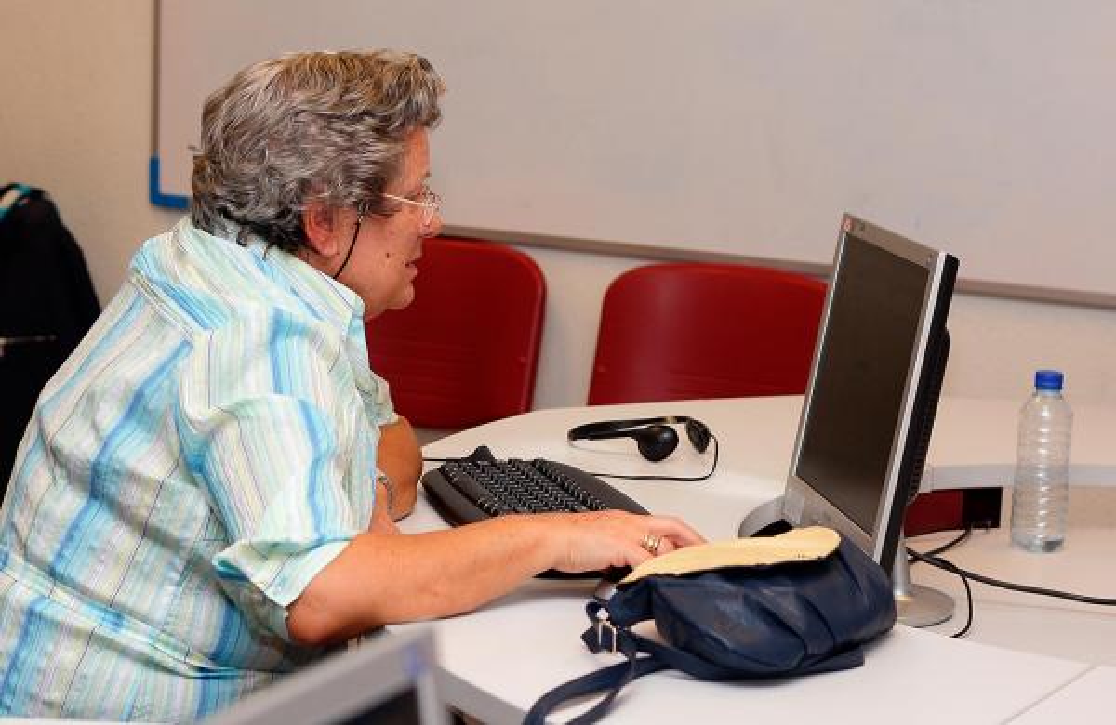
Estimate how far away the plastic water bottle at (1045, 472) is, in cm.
250.2
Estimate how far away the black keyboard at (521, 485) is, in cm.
209.4
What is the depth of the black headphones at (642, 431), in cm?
247.0
